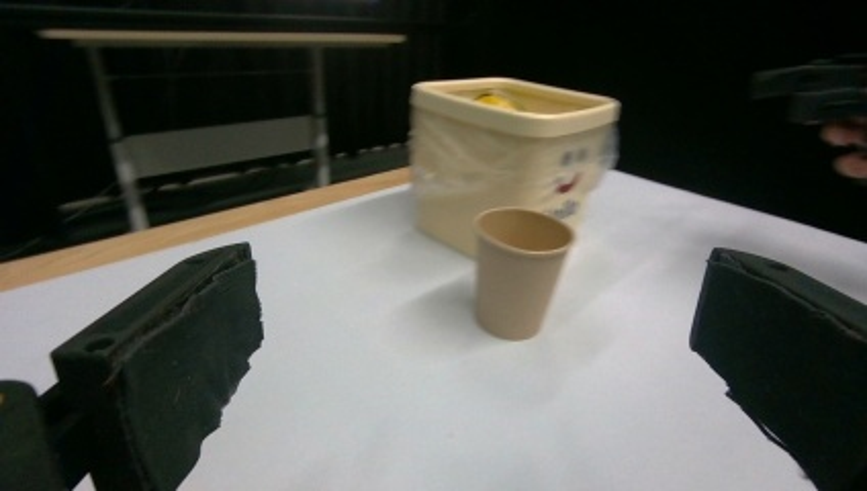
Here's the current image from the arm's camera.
Input: Am I right that the cup seen at 520,271 is wider than 3 cm?
Output: Yes
Input: Determine the distance from the cup seen at 520,271 to the bin seen at 512,154.
Output: 11.5 cm
Input: longest dimension the cup seen at 520,271
Output: 10.0 cm
Input: When you look at this picture and think about how far things are from the camera, which would you say is nearer, the cup seen at 520,271 or the bin seen at 512,154?
Output: The cup
